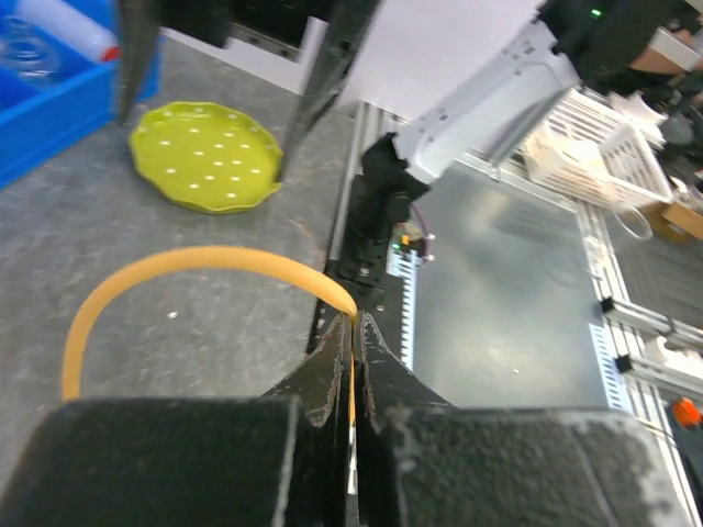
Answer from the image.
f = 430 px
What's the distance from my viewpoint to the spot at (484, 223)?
76.5 centimetres.

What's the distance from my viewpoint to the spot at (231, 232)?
54.4 centimetres.

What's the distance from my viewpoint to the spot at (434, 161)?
49.8 centimetres.

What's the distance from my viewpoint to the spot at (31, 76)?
48.6 centimetres.

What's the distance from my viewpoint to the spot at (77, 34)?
54.0 centimetres.

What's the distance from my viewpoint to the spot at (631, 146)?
102.4 centimetres.

